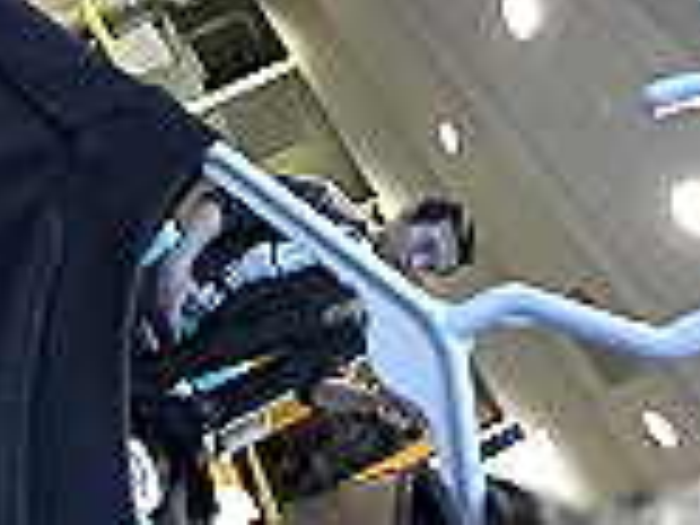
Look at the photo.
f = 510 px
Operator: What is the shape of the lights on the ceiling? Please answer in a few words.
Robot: Round or oval
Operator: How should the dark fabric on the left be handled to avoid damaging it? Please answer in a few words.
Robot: Grip gently without pulling hard
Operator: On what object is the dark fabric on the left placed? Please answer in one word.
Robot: Hanger
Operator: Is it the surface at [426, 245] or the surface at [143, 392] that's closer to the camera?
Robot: surface at [143, 392]
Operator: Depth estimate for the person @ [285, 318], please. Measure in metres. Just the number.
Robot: 1.033
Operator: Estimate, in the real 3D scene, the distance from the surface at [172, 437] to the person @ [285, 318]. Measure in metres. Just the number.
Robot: 0.332
